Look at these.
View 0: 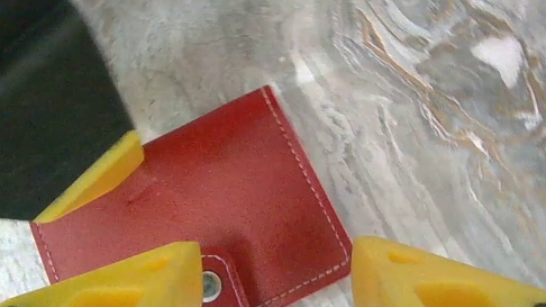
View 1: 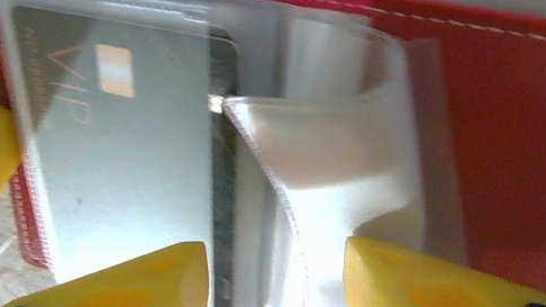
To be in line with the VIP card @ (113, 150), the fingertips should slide 3.8 centimetres to the left.
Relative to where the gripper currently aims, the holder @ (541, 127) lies 4.7 centimetres to the right and 3.4 centimetres up.
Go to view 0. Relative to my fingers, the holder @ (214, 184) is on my left.
